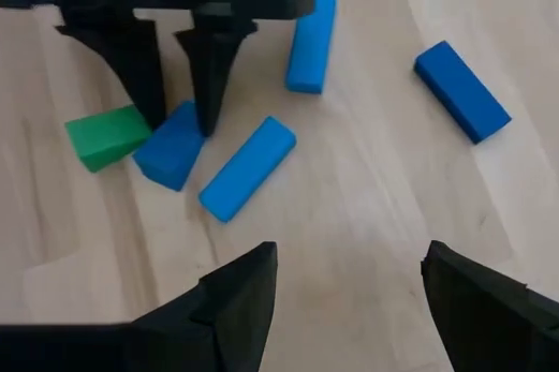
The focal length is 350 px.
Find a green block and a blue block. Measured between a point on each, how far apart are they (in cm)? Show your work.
Green block: at (108, 134), depth ≈ 24.2 cm
Blue block: at (471, 103), depth ≈ 22.8 cm
Offset in the image plane ≈ 24.9 cm
Depth offset = 24.2 − 22.8 = 1.4 cm
Distance = √(offset in the image plane² + depth offset²) = √(24.9² + 1.4²) = 24.9 cm
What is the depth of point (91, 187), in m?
0.253
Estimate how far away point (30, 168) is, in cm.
25.9
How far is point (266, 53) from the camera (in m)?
0.259
